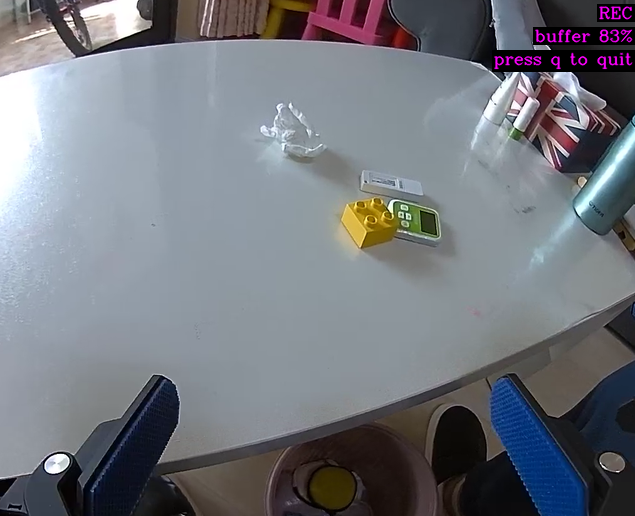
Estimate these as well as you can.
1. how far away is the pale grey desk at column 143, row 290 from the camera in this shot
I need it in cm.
23.8 cm
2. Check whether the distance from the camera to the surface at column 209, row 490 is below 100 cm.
yes
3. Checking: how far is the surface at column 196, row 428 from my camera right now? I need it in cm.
19.2 cm
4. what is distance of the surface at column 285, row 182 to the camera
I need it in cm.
32.5 cm
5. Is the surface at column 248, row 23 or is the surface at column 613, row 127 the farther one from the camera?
the surface at column 248, row 23
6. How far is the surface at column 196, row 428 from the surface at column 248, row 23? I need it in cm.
145.7 cm
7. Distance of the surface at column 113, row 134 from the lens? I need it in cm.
33.0 cm
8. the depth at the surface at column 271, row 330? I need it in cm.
23.9 cm
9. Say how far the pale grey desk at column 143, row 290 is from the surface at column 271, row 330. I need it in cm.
9.1 cm
